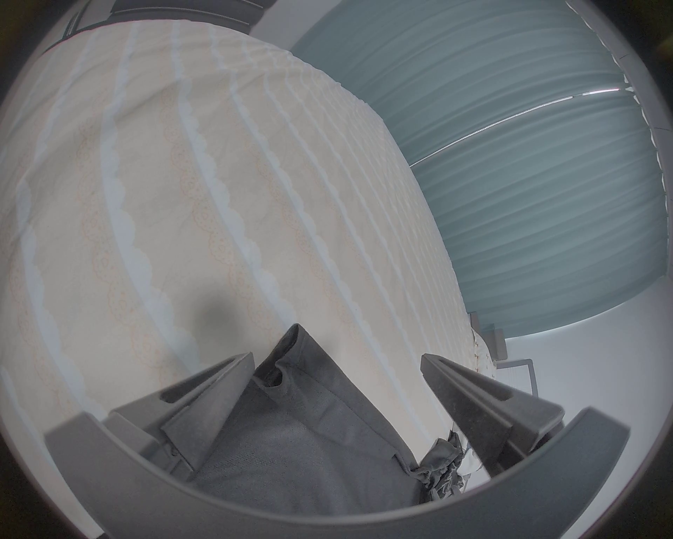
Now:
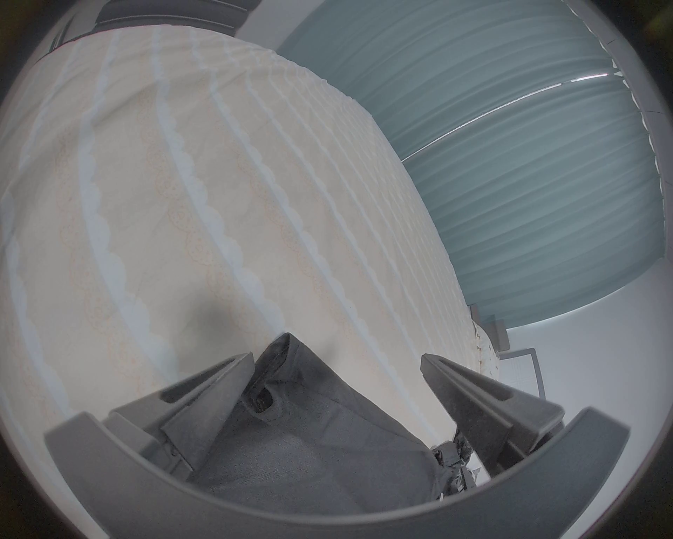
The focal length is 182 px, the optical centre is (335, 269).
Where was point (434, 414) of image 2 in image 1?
[429, 417]
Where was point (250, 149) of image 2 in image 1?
[269, 153]
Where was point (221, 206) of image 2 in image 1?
[242, 209]
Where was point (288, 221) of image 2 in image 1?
[303, 226]
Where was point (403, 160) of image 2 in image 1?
[411, 165]
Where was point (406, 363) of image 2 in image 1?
[404, 365]
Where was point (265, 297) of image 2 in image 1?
[281, 297]
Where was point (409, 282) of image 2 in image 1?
[411, 287]
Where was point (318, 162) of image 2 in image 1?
[331, 168]
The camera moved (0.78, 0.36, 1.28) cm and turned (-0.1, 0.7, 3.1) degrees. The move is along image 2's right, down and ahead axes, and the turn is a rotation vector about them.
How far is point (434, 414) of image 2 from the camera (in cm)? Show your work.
Same point in image 1: (429, 417)
Lens distortion: too large to triangulate
Depth by eye: about 29.5 cm
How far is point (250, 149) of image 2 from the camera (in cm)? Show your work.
Same point in image 1: (269, 153)
Lens distortion: too large to triangulate
Depth by eye: about 16.5 cm
